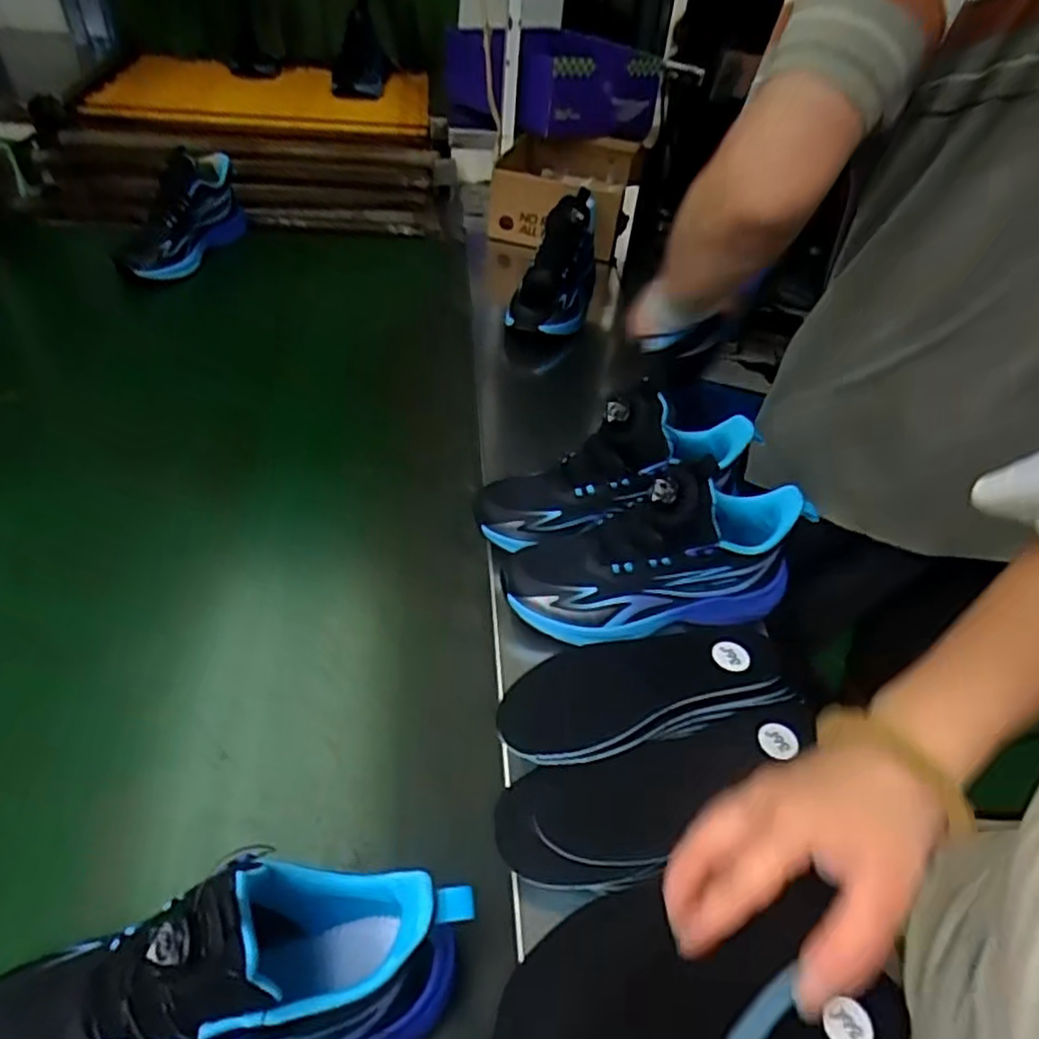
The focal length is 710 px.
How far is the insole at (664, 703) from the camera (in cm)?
51.9
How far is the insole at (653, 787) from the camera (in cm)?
47.4
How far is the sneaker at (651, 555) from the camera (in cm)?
58.1
